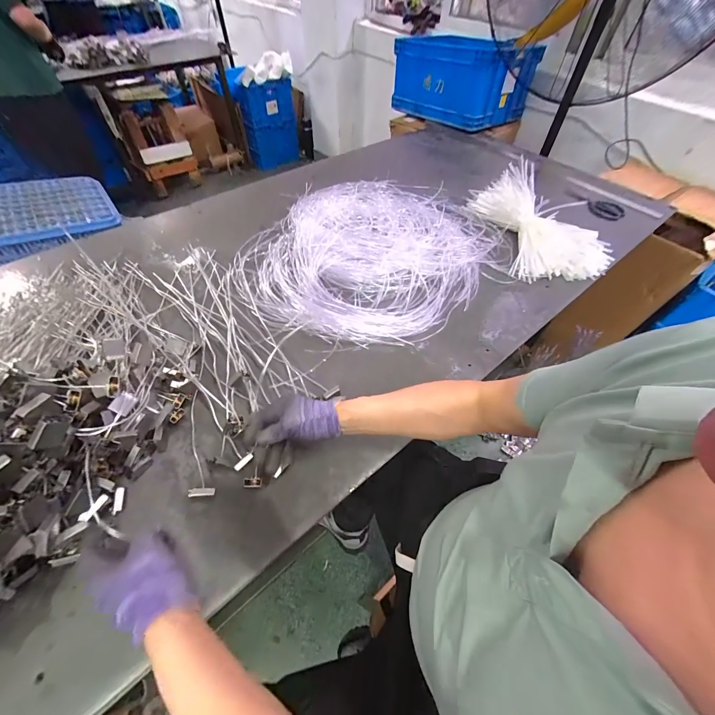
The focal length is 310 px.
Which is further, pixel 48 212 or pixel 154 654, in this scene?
pixel 48 212

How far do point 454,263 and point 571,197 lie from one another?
0.61 meters

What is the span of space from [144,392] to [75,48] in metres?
2.54

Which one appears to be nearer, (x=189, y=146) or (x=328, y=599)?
(x=328, y=599)

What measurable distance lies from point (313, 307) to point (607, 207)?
1.01 metres

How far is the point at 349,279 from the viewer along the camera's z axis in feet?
2.48

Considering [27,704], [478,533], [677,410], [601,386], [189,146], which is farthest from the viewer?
[189,146]

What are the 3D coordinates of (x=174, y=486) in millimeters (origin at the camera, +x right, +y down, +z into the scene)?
(-292, 206, 498)

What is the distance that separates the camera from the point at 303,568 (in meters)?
1.06

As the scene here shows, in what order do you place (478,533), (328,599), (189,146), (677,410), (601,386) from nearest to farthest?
(677,410), (601,386), (478,533), (328,599), (189,146)

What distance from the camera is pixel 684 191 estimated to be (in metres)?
1.10

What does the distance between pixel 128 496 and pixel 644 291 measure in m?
1.46

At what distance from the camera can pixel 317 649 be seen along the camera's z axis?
0.93 metres

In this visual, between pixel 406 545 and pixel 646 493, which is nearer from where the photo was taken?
pixel 646 493

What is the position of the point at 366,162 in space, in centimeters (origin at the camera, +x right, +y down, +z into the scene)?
(3.9, -81.7, 130.5)

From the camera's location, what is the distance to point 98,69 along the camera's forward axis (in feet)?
6.08

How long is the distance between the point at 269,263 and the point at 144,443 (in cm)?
48.9

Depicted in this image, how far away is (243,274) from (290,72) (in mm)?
2263

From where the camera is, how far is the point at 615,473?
0.18m

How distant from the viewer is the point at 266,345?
0.65m

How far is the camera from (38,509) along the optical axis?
0.35 metres

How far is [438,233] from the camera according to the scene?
82.6 centimetres

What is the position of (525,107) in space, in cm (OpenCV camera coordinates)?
(76.2, -113.1, 141.4)
